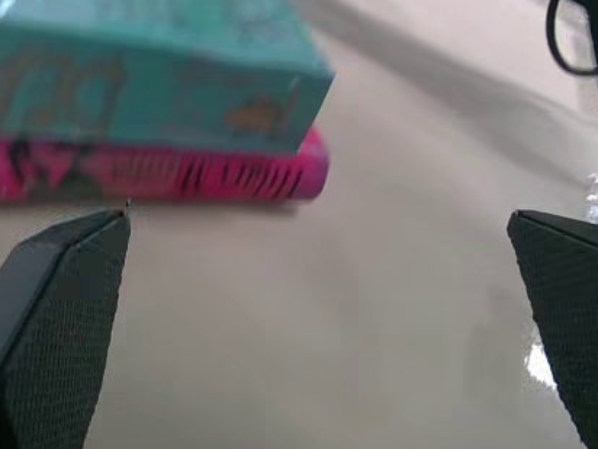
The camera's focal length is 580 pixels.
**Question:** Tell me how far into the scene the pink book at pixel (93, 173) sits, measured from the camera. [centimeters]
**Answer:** The pink book at pixel (93, 173) sits about 16.3 centimeters away.

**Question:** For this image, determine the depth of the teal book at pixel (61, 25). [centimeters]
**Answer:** That's 13.0 centimeters.

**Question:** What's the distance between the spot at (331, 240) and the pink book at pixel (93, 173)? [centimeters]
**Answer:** They're about 8.0 centimeters apart.

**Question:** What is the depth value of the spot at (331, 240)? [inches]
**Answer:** It's roughly 7.6 inches from the lens.

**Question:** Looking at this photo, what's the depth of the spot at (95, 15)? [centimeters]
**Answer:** 13.9 centimeters or so.

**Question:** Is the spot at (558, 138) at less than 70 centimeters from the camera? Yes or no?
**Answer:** Yes.

